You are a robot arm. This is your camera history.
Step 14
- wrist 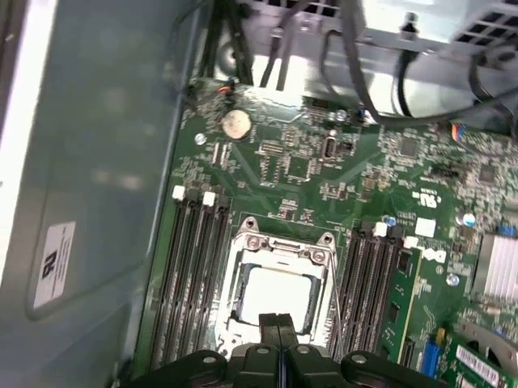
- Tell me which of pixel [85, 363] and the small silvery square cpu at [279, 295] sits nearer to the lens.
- Pixel [85, 363], I think.
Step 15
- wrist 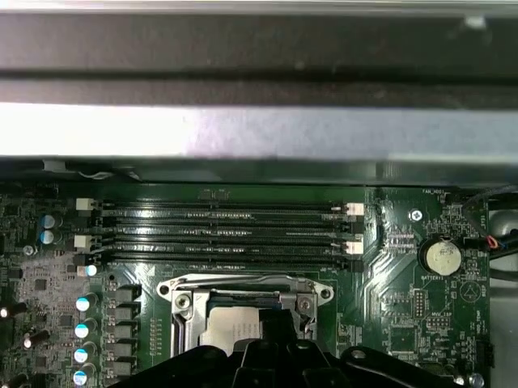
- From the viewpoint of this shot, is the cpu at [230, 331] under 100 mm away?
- No
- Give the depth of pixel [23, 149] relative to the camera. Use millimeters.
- Roughly 41 mm.
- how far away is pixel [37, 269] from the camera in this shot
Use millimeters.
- That's 190 mm.
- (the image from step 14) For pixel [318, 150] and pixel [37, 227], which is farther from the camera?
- Pixel [318, 150] is the farther one.
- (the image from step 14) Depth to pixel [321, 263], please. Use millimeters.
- Its depth is about 221 mm.
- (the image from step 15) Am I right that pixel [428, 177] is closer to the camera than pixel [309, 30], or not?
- No
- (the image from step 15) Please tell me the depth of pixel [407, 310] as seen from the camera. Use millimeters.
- Roughly 186 mm from the viewpoint.
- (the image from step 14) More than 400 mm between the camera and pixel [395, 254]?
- No
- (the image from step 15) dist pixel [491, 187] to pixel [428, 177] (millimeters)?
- Roughly 41 mm.
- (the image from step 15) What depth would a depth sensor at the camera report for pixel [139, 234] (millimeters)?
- Around 188 mm.
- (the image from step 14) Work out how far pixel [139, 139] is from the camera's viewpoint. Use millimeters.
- Close to 175 mm.
